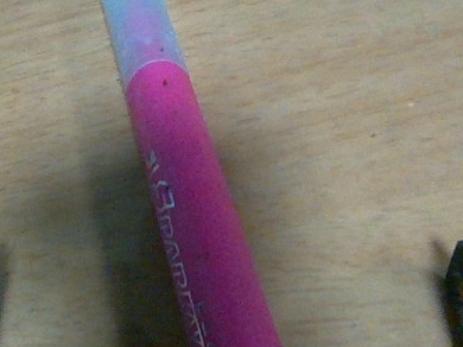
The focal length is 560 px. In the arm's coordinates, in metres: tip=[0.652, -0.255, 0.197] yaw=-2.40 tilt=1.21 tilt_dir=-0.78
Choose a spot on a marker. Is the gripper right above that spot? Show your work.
Marker: pixel (195, 238)
Where the gripper would land: (208, 278)
Error right in the picture ≈ -0.002 m
Error up in the picture ≈ 0.001 m
Picture right, in the arm's axes = (cos(yaw), sin(yaw)) = (cos(-2.40), sin(-2.40)) = (-0.737, -0.675)
Picture up, in the arm's axes = (-sin(yaw), cos(yaw)) = (0.675, -0.737)
Move = error right × picture right + error up × picture up = -0.002 × (-0.737, -0.675) + 0.001 × (0.675, -0.737) = (0.002, 0.001) m
Goal = tip + move = (0.652, -0.255) + (0.002, 0.001) = (0.654, -0.254) m
Length of the move = √(0.002² + 0.001²) = 0.002 m
Lined up (within 0.02 m)? 0.002 < 0.02, so yes
